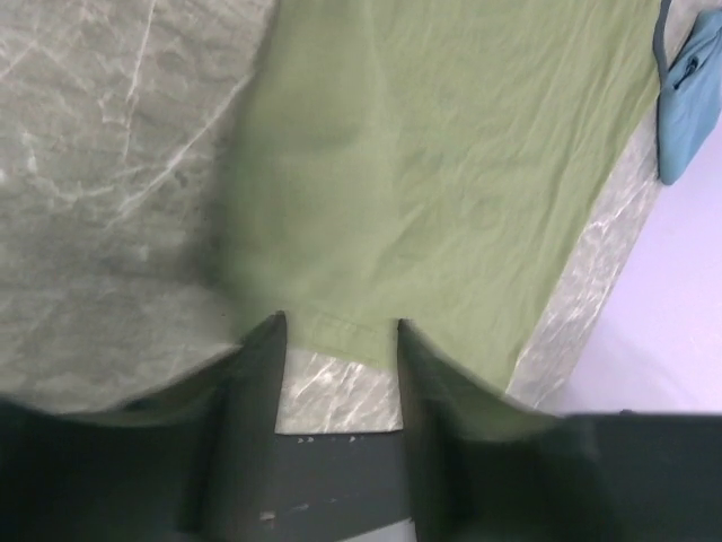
- What's the 3D distance the point at 510,269 to the point at 278,132?
- about 326 mm
- What depth does the camera see the point at 510,269 at?
- about 479 mm
- How far does the point at 226,63 lie from the point of view of this shot?
- about 208 mm
- Which is nearer in depth, the point at 566,233 or the point at 362,110?
- the point at 362,110
- What's the z-distance of the point at 90,29 from the camera?
- about 170 mm
- Compute the norm of the vector from the point at 226,63 to the point at 301,129.
- about 53 mm
